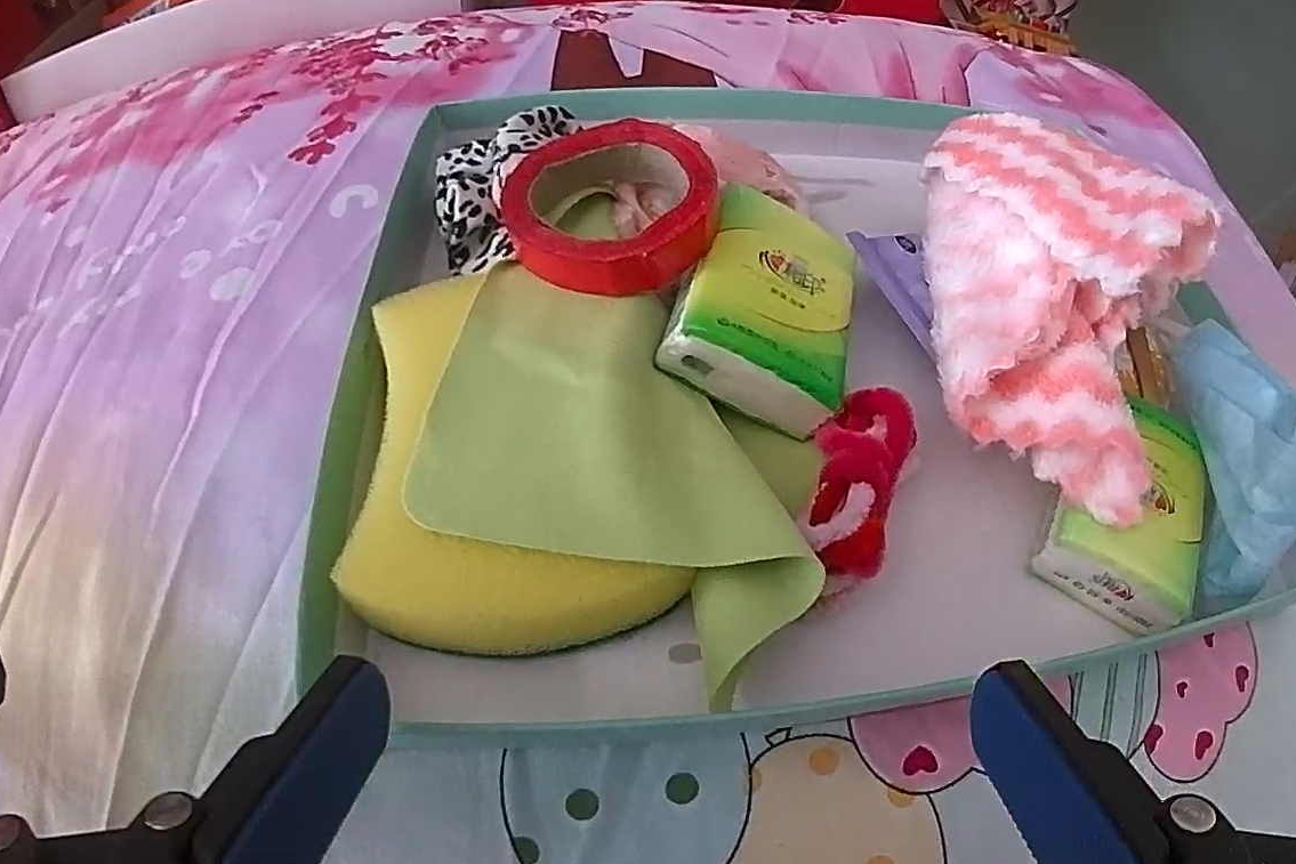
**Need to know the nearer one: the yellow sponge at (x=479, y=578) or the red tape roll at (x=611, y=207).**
yellow sponge

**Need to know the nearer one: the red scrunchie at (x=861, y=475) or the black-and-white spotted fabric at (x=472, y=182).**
red scrunchie

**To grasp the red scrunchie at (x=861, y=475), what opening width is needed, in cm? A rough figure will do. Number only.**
2

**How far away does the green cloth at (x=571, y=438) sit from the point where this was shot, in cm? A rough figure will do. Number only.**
15

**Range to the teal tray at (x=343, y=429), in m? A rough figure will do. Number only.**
0.16

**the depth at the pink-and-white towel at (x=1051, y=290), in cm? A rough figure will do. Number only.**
16

